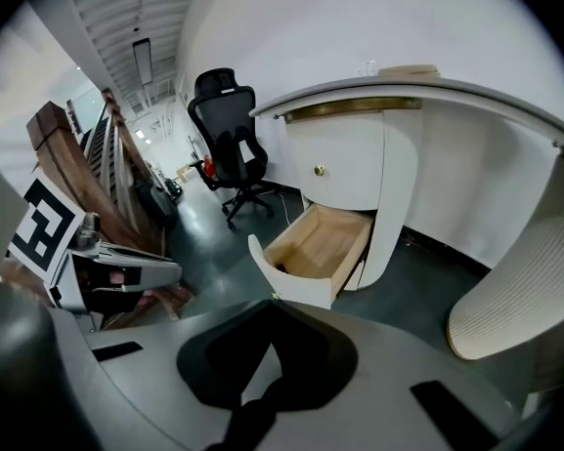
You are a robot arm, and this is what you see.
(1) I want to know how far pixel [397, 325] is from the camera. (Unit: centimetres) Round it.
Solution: Maybe 46 centimetres.
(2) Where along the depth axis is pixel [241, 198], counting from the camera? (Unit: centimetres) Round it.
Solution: About 139 centimetres from the camera.
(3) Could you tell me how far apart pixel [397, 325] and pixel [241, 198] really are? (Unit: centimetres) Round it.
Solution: Straight line: 145 centimetres.
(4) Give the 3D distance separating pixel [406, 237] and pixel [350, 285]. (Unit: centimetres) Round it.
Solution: approx 47 centimetres
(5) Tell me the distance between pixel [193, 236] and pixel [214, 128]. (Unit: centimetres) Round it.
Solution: It's about 109 centimetres.
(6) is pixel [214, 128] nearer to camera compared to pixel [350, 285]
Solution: no
